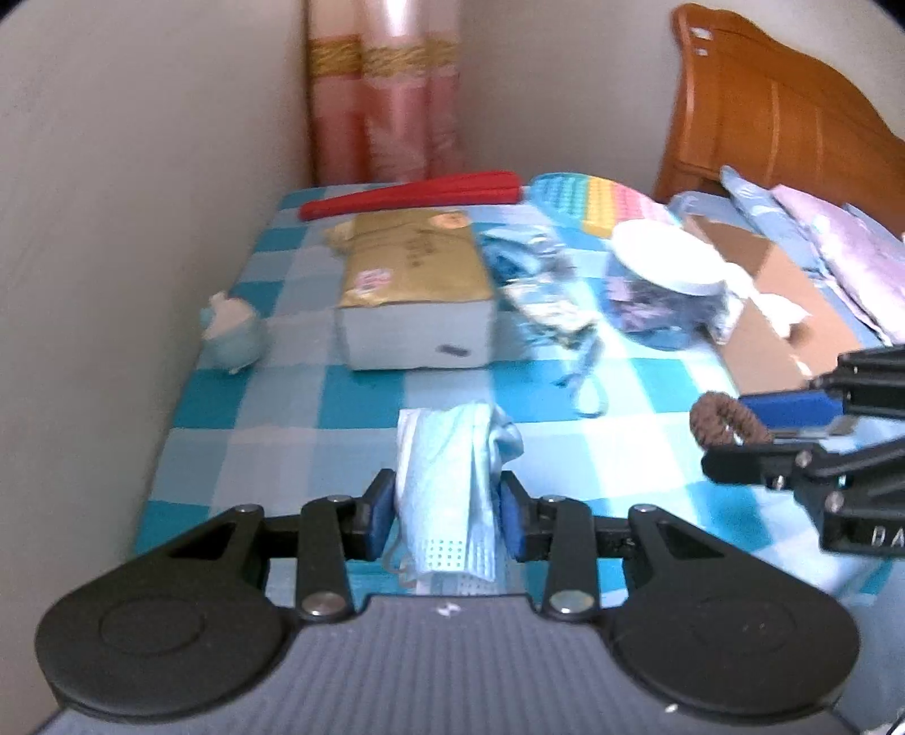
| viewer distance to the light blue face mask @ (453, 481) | 12.6 cm |
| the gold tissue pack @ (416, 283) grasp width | 9.1 cm |
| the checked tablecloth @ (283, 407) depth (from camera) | 25.8 cm |
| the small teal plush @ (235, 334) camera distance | 25.5 cm |
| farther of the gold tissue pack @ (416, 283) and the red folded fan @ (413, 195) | the red folded fan |
